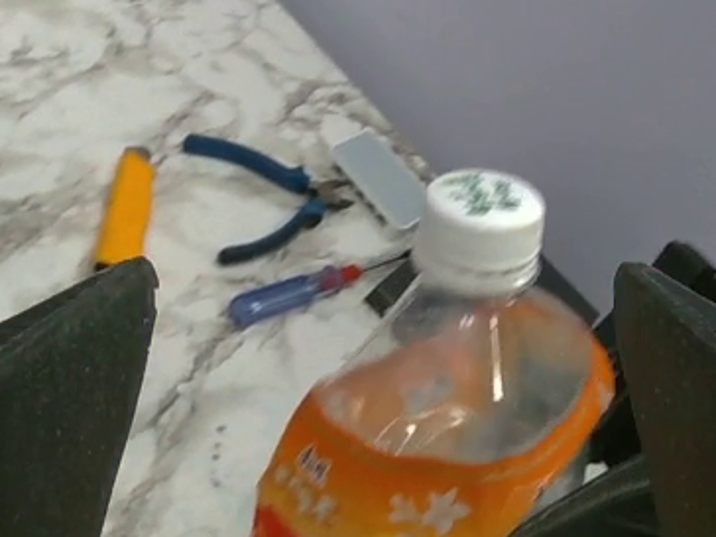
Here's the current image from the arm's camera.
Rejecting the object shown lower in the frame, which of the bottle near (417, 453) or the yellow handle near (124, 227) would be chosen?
the yellow handle
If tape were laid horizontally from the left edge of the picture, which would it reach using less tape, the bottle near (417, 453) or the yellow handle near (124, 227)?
the yellow handle
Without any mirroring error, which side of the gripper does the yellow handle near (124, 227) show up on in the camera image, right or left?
left
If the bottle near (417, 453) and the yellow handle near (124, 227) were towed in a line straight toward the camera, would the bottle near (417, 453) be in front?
yes
